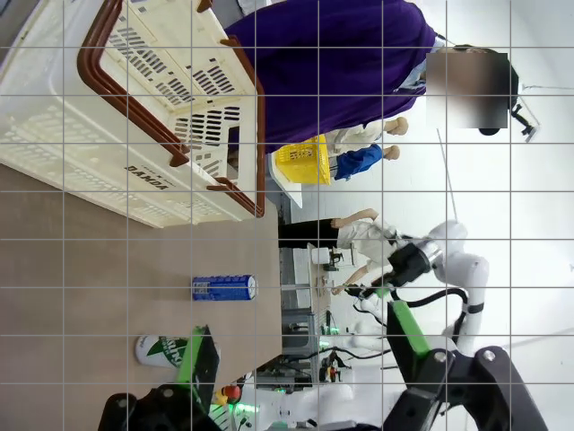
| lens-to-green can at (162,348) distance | 15.4 inches |
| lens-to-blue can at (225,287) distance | 21.9 inches |
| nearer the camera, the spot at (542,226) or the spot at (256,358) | the spot at (256,358) |
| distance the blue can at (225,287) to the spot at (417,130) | 131.4 inches |
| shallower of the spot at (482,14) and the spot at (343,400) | the spot at (343,400) |
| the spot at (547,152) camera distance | 107.7 inches |
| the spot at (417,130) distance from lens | 128.7 inches |
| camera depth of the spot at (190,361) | 4.5 inches |
